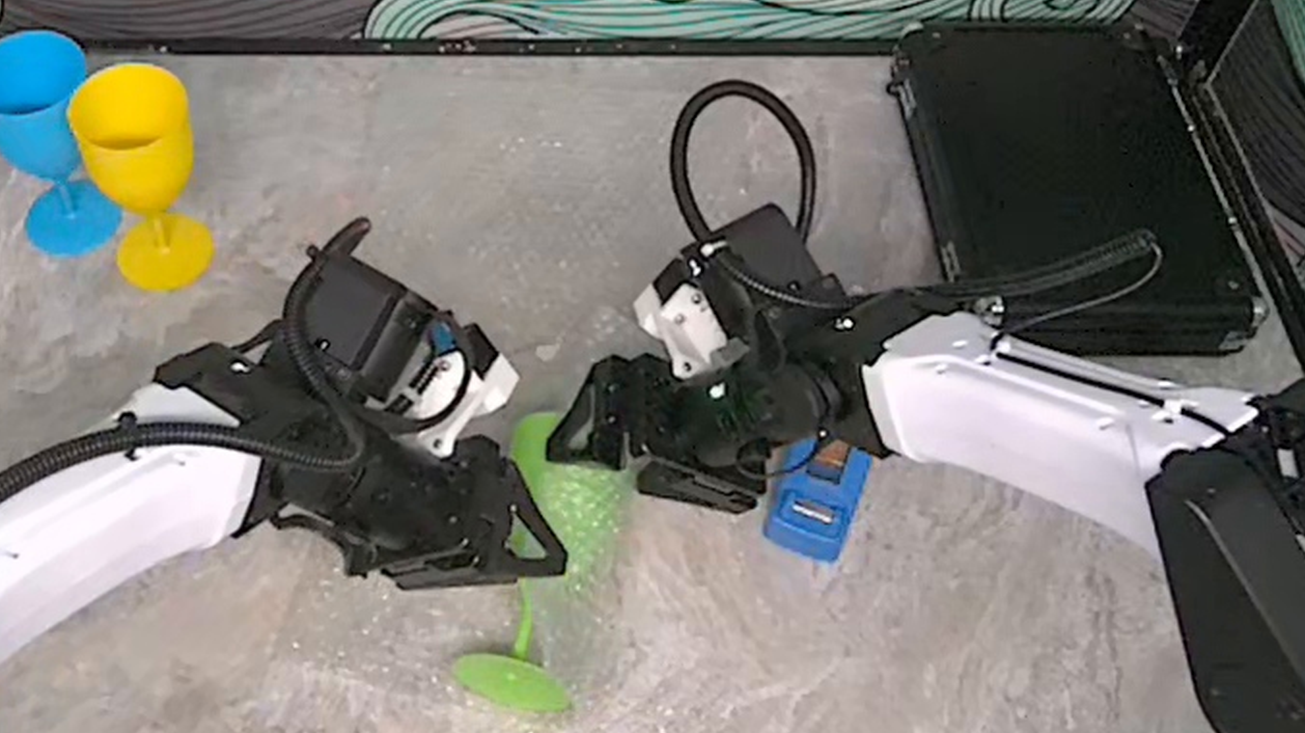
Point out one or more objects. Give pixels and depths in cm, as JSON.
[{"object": "black hard case", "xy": [1124, 232], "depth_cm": 63.4}, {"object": "blue plastic wine glass", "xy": [31, 81], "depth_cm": 101.7}]
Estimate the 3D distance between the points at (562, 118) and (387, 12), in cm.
19.5
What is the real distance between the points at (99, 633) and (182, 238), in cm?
31.6
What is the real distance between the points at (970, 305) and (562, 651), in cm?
40.0
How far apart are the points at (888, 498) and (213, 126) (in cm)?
61.6
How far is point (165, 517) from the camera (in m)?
0.575
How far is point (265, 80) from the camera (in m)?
1.224
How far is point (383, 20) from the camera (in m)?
1.266
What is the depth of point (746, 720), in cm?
86.7
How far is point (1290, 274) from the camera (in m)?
1.145
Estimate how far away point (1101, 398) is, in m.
0.571
